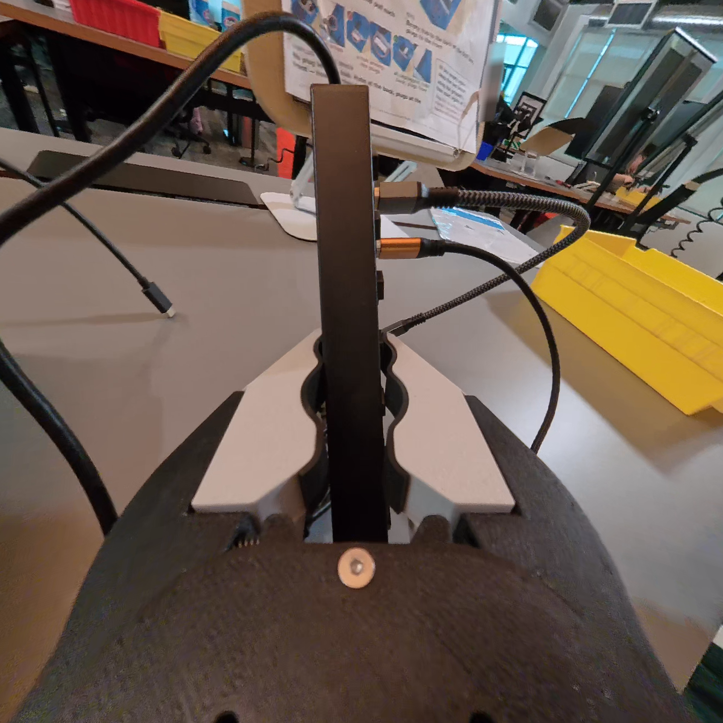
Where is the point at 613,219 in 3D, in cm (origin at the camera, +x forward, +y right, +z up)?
(326.5, 270.9, 152.6)

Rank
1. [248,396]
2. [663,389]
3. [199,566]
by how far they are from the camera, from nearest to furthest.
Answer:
[199,566]
[248,396]
[663,389]

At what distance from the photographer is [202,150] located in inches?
116.29

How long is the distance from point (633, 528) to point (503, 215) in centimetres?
487.2

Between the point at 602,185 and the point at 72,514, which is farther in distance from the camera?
the point at 602,185

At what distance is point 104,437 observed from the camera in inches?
6.54

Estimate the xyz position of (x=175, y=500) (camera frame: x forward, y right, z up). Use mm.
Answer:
(64, -39, -29)

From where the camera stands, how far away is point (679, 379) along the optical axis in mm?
349

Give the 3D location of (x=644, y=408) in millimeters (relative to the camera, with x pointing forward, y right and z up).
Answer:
(338, 315, -52)

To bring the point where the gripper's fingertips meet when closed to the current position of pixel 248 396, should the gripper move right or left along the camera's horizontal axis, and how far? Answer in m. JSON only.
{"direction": "left", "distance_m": 0.035}

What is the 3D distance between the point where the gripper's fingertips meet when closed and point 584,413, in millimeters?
274

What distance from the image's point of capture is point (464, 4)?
14.15 inches

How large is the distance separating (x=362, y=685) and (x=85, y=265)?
1.142 feet

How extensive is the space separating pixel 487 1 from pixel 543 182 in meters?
2.613

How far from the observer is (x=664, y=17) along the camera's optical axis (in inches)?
187.79

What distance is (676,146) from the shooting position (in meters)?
1.179

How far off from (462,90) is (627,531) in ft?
1.672

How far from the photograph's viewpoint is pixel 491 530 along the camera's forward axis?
0.059m

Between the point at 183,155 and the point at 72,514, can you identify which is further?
the point at 183,155

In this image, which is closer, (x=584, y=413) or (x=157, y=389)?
(x=157, y=389)

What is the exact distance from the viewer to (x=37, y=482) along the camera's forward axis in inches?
5.66

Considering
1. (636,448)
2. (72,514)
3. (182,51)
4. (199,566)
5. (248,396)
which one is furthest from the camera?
(182,51)

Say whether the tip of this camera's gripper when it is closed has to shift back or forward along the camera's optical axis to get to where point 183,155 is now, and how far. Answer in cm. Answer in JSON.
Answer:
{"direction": "forward", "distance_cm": 254.9}

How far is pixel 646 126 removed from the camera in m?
0.996

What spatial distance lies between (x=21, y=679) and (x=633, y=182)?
463.0 centimetres

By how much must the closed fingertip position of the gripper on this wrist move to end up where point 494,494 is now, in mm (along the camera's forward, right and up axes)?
(-87, 29, -43)

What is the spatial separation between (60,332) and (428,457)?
0.261 m
